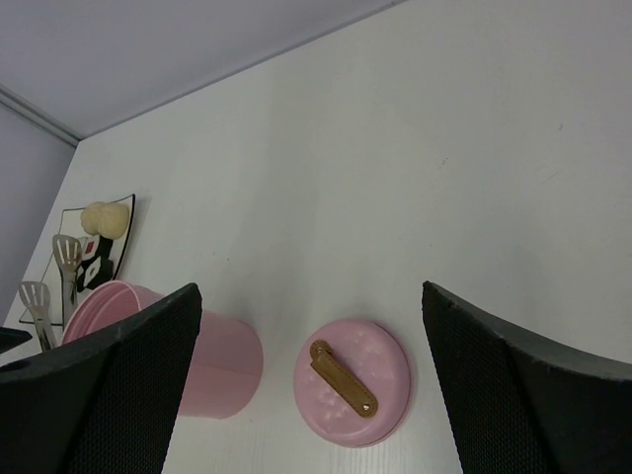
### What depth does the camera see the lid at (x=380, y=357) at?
12.5 inches

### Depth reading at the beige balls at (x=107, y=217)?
23.6 inches

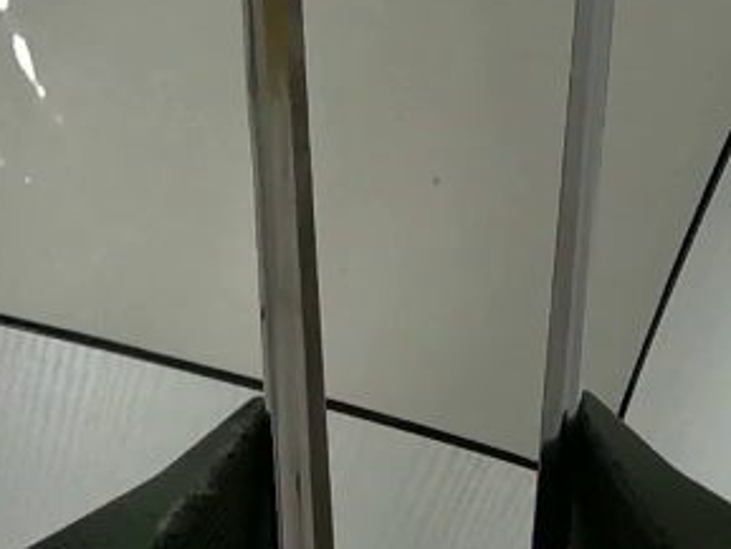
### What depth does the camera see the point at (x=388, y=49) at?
9.5 inches

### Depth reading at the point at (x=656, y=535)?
3.5 inches

